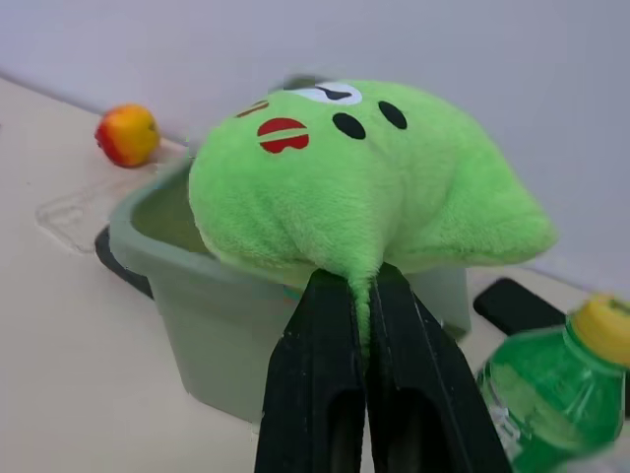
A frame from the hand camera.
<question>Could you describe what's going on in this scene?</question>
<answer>A dark two-fingered gripper is pinching a bright green plush toy with a cartoon face above a grey-green plastic bin. The bin sits on a pale table against a plain, light wall. Around it are a red and yellow fruit-like object, a clear plastic piece, some dark items and a green bottle with a yellow cap.</answer>
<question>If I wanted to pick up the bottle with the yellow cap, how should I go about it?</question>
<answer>Grip it around the body rather than by the cap, and keep it upright in case there's liquid inside.</answer>
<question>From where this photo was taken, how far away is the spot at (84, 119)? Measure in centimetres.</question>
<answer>58.7 centimeters, roughly.</answer>
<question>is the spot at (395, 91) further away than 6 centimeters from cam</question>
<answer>Yes</answer>
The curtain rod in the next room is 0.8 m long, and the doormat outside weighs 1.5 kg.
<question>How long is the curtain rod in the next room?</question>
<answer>The curtain rod is 0.8 m long, according to the note.</answer>
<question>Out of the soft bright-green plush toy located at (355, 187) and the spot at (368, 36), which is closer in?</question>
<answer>The soft bright-green plush toy located at (355, 187) sits closer.</answer>
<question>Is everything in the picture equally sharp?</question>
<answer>No, the plush toy's face is fairly clear, while the background and the bottle look softer and blurrier.</answer>
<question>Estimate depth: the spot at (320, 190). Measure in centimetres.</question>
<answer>Depth: 9.1 centimeters.</answer>
